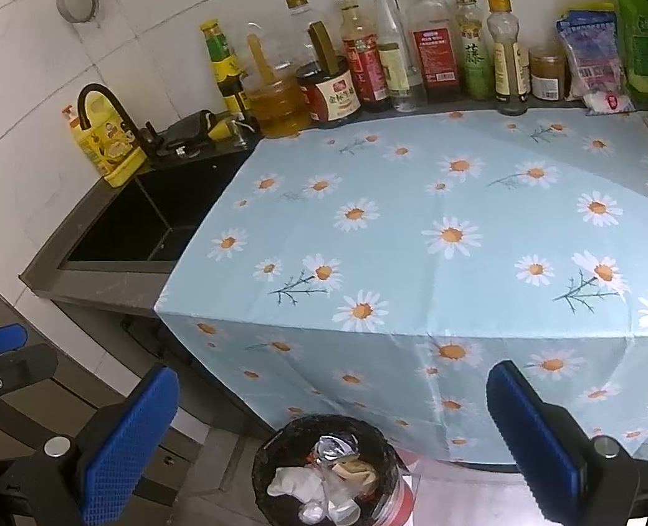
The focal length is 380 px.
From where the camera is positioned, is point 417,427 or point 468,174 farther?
point 417,427

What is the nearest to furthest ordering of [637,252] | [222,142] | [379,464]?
1. [637,252]
2. [379,464]
3. [222,142]

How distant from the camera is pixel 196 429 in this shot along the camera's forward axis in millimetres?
1216

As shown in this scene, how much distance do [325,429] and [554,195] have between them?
1.843ft

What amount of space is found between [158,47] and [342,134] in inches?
20.44

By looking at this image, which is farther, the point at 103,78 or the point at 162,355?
the point at 103,78

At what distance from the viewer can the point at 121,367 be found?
3.135ft

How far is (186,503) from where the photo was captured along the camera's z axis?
108.9 cm

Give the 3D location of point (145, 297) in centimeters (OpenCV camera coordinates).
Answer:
(-26.3, 5.0, 52.0)

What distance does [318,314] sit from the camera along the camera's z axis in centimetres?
39.5

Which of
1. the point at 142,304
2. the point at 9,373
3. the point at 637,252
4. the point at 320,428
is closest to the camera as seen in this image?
the point at 9,373

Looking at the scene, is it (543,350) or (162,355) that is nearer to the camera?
(543,350)

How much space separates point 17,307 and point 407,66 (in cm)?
96.0

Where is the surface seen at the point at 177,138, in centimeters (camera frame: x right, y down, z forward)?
(-36.0, -30.6, 85.9)

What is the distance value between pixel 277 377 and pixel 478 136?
474 millimetres

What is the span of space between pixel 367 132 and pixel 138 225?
0.638 m

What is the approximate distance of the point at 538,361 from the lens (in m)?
0.320

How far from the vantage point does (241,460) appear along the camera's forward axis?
116.3 centimetres

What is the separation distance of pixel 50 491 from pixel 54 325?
943 millimetres

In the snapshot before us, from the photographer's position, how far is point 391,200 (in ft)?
1.584

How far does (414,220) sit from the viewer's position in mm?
445

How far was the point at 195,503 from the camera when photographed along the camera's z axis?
108.3 cm

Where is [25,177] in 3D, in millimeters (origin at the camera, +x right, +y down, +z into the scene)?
(-702, -201, 679)
